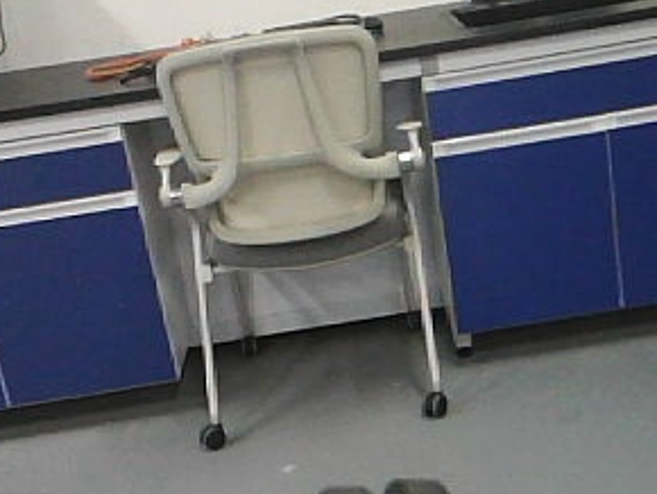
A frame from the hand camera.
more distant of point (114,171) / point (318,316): Point (318,316)
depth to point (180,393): 2.73 metres
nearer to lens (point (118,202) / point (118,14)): Point (118,202)
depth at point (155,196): 2.57 metres
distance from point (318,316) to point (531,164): 0.76 metres
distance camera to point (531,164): 2.46 metres
